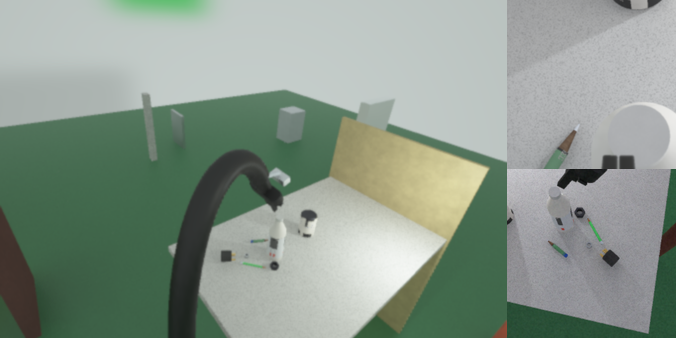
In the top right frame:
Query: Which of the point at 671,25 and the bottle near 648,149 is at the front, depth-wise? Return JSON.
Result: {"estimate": "bottle near 648,149"}
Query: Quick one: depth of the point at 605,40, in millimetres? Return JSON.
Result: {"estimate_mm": 425}
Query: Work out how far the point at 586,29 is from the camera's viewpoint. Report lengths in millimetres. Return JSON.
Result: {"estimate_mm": 433}
